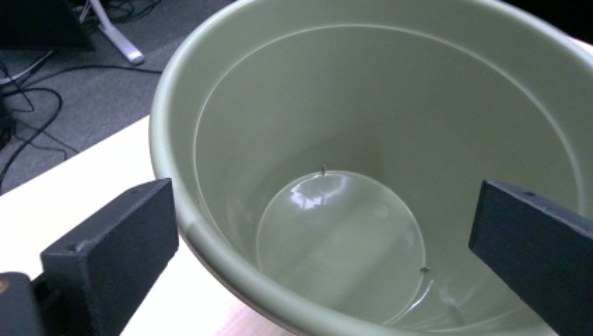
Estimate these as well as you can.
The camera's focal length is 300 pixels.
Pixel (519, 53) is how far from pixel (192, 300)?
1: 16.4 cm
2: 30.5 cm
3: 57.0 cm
2

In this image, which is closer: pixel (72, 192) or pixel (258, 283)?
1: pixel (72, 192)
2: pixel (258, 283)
2

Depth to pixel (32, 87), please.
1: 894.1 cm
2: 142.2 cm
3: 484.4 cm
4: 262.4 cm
2

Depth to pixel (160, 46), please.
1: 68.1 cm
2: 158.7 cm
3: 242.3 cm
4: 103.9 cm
2

